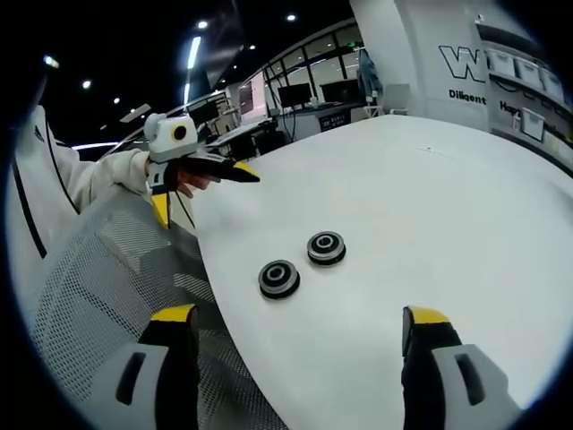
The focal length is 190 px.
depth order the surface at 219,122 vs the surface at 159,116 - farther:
the surface at 219,122
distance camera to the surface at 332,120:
2.09m
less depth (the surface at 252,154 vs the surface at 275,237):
the surface at 275,237
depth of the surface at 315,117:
2.01m
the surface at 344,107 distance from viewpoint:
2.04m
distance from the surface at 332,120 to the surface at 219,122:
2.70m
